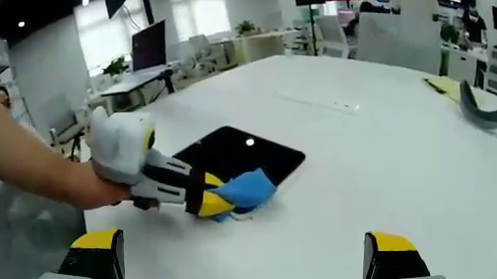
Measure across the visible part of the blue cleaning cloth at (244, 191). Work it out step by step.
Physical size ≈ 4.3 cm
Edge pixels: (238, 177), (252, 208)
Size in pixels = √((252 - 238)² + (208 - 177)²) = 34 px
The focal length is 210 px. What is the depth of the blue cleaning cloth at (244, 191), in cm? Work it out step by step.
Distance = focal length · physical size / size in pixels = 210 · 4.3 / 34 = 26.6 cm
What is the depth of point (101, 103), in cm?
189.2
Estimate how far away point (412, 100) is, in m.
0.426
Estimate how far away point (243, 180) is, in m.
0.266
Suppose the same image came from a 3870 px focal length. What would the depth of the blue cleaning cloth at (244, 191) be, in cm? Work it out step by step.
Distance = focal length · physical size / size in pixels = 3870 · 4.3 / 34 = 489.4 cm
